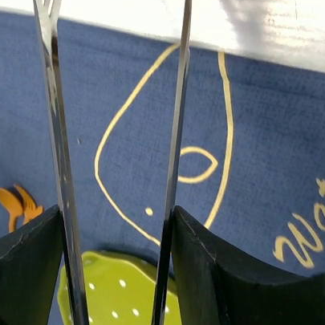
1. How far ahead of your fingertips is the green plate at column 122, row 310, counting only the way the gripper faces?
The along-axis distance from the fingertips to the green plate at column 122, row 310 works out to 1.5 cm.
